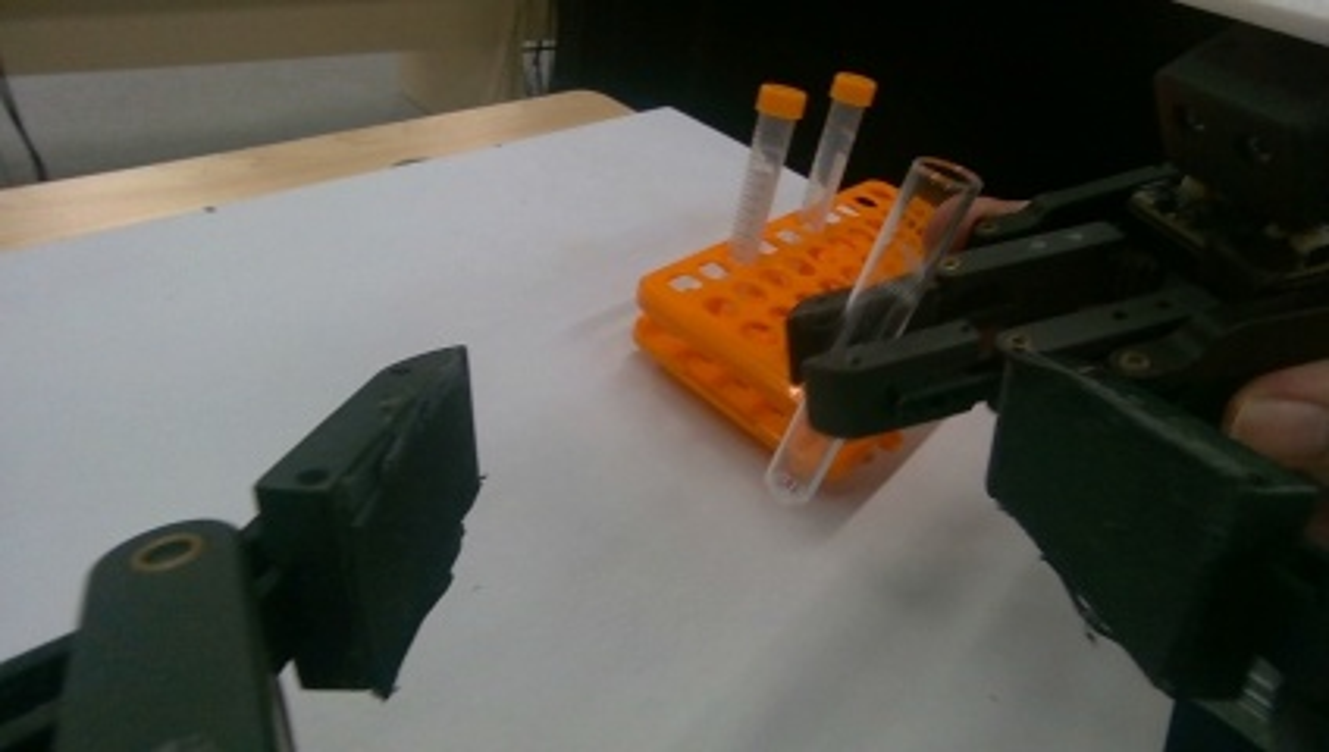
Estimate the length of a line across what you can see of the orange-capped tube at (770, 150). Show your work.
Actual size ≈ 8.3 cm
Endpoints: (749, 260), (784, 85)
Size in the image = √((784 - 749)² + (260 - 85)²) = 178 px
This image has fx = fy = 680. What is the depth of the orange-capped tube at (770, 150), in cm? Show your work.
Distance from the camera = focal length · actual size / size in the image = 680 · 8.3 / 178 = 31.7 cm
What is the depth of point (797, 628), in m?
0.25
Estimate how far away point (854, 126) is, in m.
0.35
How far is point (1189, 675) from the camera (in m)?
0.07
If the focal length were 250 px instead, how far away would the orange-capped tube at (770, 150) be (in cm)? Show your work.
Distance from the camera = focal length · actual size / size in the image = 250 · 8.3 / 178 = 11.7 cm
